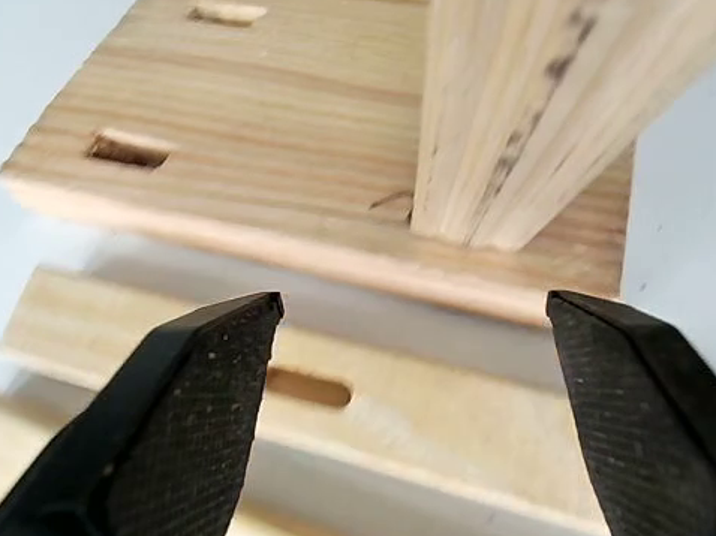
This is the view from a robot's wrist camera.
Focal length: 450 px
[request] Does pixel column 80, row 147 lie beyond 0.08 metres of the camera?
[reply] yep
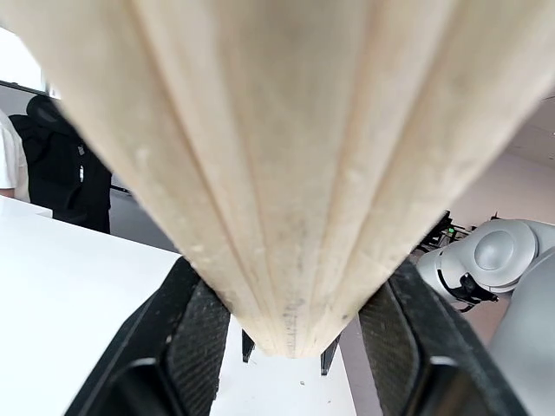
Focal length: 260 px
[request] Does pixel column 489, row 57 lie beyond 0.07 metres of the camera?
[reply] nope
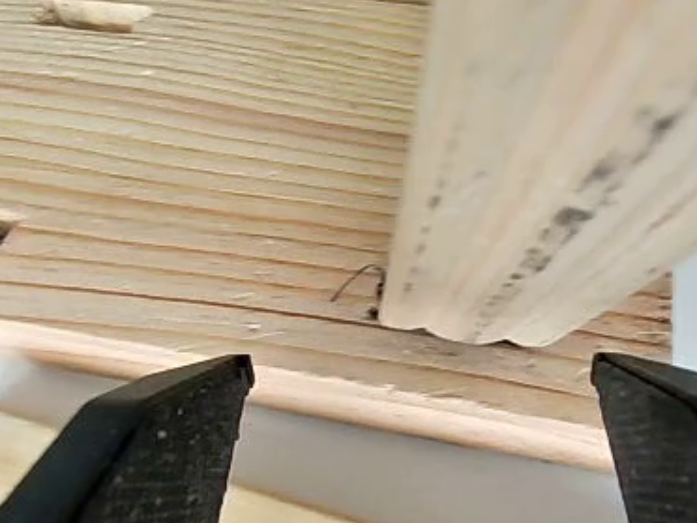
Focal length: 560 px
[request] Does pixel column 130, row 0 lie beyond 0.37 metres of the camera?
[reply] nope
